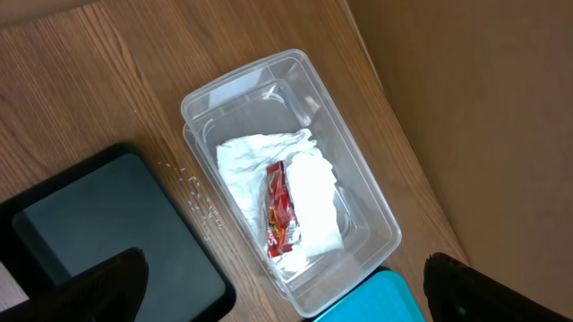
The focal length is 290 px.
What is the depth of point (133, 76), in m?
0.418
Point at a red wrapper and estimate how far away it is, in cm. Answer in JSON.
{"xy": [283, 229], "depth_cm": 41.0}
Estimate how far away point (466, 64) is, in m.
0.414
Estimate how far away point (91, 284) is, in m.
0.069
